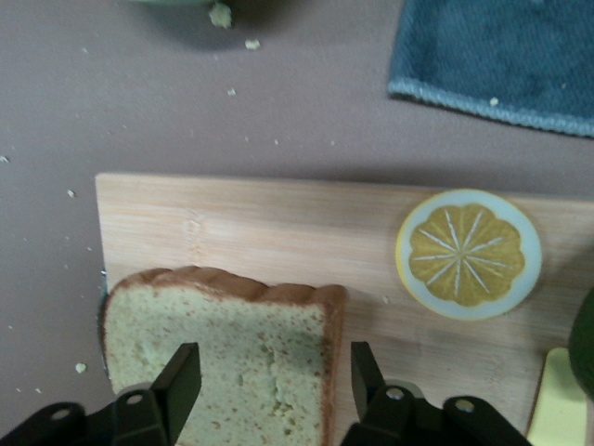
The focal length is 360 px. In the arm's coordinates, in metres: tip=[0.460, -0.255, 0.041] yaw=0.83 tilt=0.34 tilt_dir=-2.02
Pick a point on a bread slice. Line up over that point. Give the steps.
Bread slice: pixel (269, 339)
Going straight down, the gripper lands at: (284, 341)
Error right in the picture ~ -0.007 m
Error up in the picture ~ 0.000 m
Picture right, in the arm's axes = (cos(yaw), sin(yaw)) = (cos(0.83), sin(0.83)) = (0.675, 0.738)
Picture up, in the arm's axes = (-sin(yaw), cos(yaw)) = (-0.738, 0.675)
Move = error right * picture right + error up * picture up = -0.007 * (0.675, 0.738) + 0.000 * (-0.738, 0.675) = (-0.005, -0.005) m
Goal = tip + move = (0.460, -0.255) + (-0.005, -0.005) = (0.455, -0.260) m
Length of the move = sqrt((-0.005)**2 + (-0.005)**2) = 0.007 m
Lined up before moving (within 0.02 m)? 0.007 < 0.02, so yes
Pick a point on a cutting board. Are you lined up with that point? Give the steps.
Cutting board: pixel (271, 231)
Going straight down, the gripper lands at: (284, 341)
Error right in the picture ~ -0.014 m
Error up in the picture ~ 0.049 m
Picture right, in the arm's axes = (cos(yaw), sin(yaw)) = (cos(0.83), sin(0.83)) = (0.675, 0.738)
Picture up, in the arm's axes = (-sin(yaw), cos(yaw)) = (-0.738, 0.675)
Move = error right * picture right + error up * picture up = -0.014 * (0.675, 0.738) + 0.049 * (-0.738, 0.675) = (-0.046, 0.023) m
Goal = tip + move = (0.460, -0.255) + (-0.046, 0.023) = (0.414, -0.232) m
Length of the move = sqrt((-0.046)**2 + 0.023**2) = 0.051 m
Lined up (within 0.02 m)? 0.051 >= 0.02, so no
